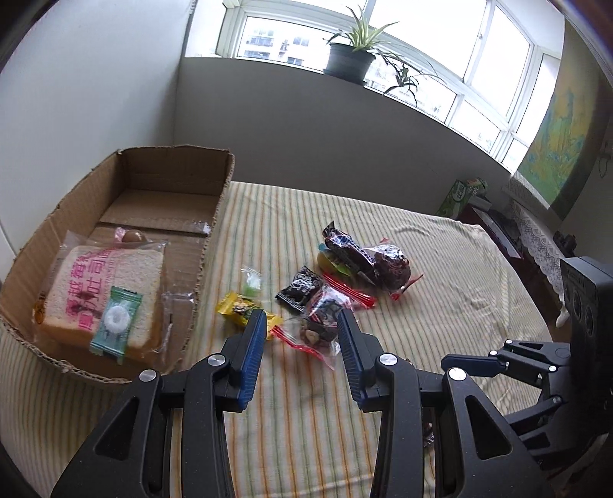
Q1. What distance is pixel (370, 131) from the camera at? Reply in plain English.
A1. I'd estimate 676 millimetres.

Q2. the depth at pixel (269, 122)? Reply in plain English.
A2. Estimated at 623 millimetres.

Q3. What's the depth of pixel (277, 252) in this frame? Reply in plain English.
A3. Its depth is about 245 millimetres.

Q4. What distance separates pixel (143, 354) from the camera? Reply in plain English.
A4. It's roughly 105 millimetres from the lens.

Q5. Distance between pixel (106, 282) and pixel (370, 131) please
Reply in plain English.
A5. They're about 786 millimetres apart.

